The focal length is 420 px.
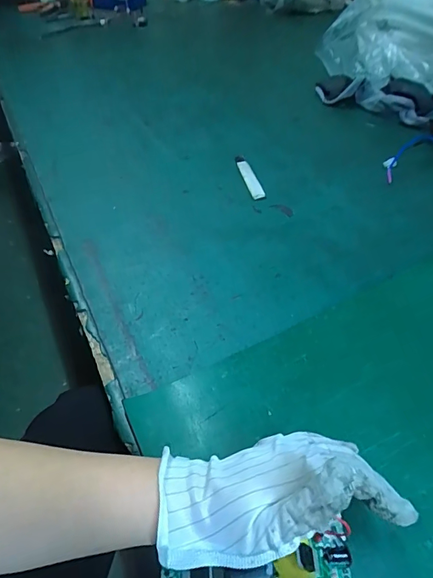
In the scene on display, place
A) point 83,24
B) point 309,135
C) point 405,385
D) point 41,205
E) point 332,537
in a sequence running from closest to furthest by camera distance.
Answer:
point 332,537, point 405,385, point 41,205, point 309,135, point 83,24

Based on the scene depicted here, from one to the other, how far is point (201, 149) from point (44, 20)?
1155 millimetres

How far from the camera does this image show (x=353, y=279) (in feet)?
1.73

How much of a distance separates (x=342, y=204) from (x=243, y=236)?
17.0 cm

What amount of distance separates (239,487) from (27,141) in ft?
2.74

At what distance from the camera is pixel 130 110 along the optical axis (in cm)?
94.2

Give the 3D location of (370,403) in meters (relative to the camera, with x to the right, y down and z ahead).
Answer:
(0.150, 0.112, 0.406)

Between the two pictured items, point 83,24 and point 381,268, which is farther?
point 83,24

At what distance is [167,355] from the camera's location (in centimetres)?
45.2

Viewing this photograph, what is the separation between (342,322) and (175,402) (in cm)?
20.9

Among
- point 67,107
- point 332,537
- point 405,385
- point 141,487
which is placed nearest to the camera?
point 141,487

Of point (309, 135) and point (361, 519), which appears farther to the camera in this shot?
point (309, 135)

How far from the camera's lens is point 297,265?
0.55 metres

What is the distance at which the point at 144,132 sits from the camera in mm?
854

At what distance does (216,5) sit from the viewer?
5.422ft

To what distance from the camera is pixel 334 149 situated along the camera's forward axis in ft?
2.54

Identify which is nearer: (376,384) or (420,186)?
(376,384)

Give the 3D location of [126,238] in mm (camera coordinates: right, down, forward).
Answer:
(-131, -73, 608)

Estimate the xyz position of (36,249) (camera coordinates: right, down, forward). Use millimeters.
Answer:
(-769, -168, 1785)

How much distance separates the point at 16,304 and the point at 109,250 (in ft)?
4.03

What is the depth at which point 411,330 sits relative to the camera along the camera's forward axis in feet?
1.54

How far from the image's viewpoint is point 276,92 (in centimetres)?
95.7

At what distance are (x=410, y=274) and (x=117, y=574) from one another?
86.5 centimetres
